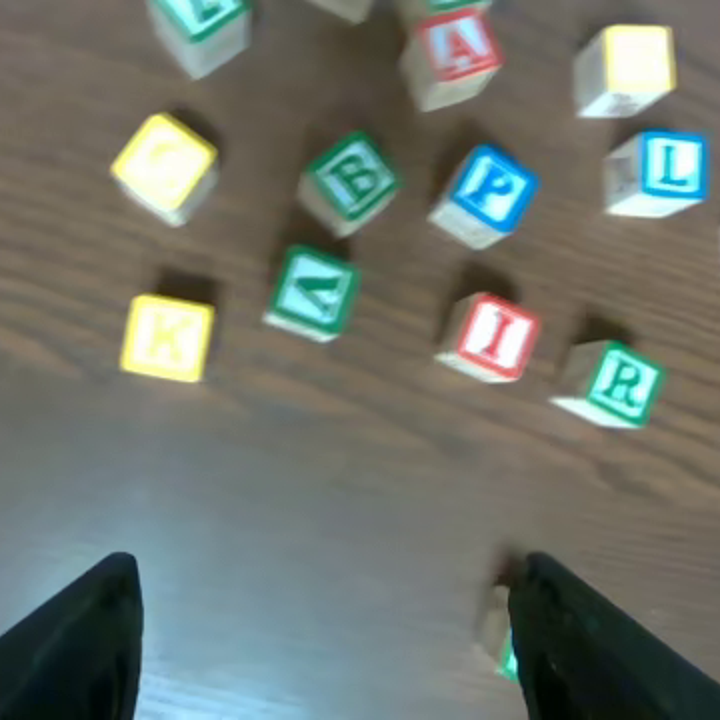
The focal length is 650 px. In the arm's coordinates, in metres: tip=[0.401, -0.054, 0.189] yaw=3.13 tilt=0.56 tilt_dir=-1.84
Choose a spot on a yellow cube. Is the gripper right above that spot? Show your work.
Yellow cube: at (169, 323)
Going straight down, the gripper lands at: (251, 471)
Offset right in the image ≈ -0.035 m
Offset up in the image ≈ 0.061 m
Image right, in the arm's axes = (cos(yaw), sin(yaw)) = (cos(3.13), sin(3.13)) = (-1.000, 0.012)
Image up, in the arm's axes = (-sin(yaw), cos(yaw)) = (-0.012, -1.000)
Move = offset right × image right + offset up × image up = -0.035 × (-1.000, 0.012) + 0.061 × (-0.012, -1.000) = (0.034, -0.061) m
Target = tip + move = (0.401, -0.054) + (0.034, -0.061) = (0.435, -0.115) m
Length of the move = √(0.034² + (-0.061)²) = 0.070 m
Lined up (within 0.02 m)? 0.070 ≥ 0.02, so no
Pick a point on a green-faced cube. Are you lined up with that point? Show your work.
Green-faced cube: at (351, 181)
Going straight down, the gripper lands at: (251, 471)
Offset right in the image ≈ 0.038 m
Offset up in the image ≈ 0.122 m
Image right, in the arm's axes = (cos(yaw), sin(yaw)) = (cos(3.13), sin(3.13)) = (-1.000, 0.012)
Image up, in the arm's axes = (-sin(yaw), cos(yaw)) = (-0.012, -1.000)
Move = offset right × image right + offset up × image up = 0.038 × (-1.000, 0.012) + 0.122 × (-0.012, -1.000) = (-0.039, -0.122) m
Target = tip + move = (0.401, -0.054) + (-0.039, -0.122) = (0.362, -0.176) m
Length of the move = √((-0.039)² + (-0.122)²) = 0.128 m
Lined up (within 0.02 m)? 0.128 ≥ 0.02, so no
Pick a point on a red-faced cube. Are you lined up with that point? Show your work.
Red-faced cube: at (493, 329)
Going straight down, the gripper lands at: (251, 471)
Offset right in the image ≈ 0.098 m
Offset up in the image ≈ 0.062 m
Image right, in the arm's axes = (cos(yaw), sin(yaw)) = (cos(3.13), sin(3.13)) = (-1.000, 0.012)
Image up, in the arm's axes = (-sin(yaw), cos(yaw)) = (-0.012, -1.000)
Move = offset right × image right + offset up × image up = 0.098 × (-1.000, 0.012) + 0.062 × (-0.012, -1.000) = (-0.099, -0.061) m
Target = tip + move = (0.401, -0.054) + (-0.099, -0.061) = (0.302, -0.115) m
Length of the move = √((-0.099)² + (-0.061)²) = 0.116 m
Lined up (within 0.02 m)? 0.116 ≥ 0.02, so no
